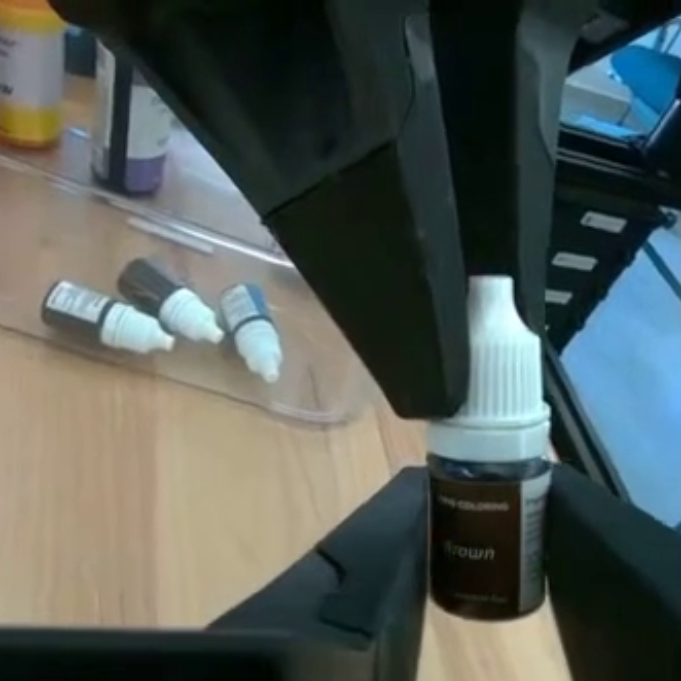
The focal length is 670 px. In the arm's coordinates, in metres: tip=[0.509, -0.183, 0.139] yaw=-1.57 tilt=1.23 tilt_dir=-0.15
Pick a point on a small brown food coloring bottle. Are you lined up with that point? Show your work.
Small brown food coloring bottle: pixel (484, 540)
Going straight down, the gripper lands at: (465, 493)
Error right in the picture ≈ -0.002 m
Error up in the picture ≈ -0.015 m
Picture right, in the arm's axes = (cos(yaw), sin(yaw)) = (cos(-1.57), sin(-1.57)) = (0.001, -1.000)
Picture up, in the arm's axes = (-sin(yaw), cos(yaw)) = (1.000, 0.001)
Move = error right * picture right + error up * picture up = -0.002 * (0.001, -1.000) + (-0.015) * (1.000, 0.001) = (-0.015, 0.002) m
Target = tip + move = (0.509, -0.183) + (-0.015, 0.002) = (0.494, -0.181) m
Length of the move = sqrt((-0.015)^2 + 0.002^2) = 0.015 m
Lined up (within 0.02 m)? 0.015 < 0.02, so yes
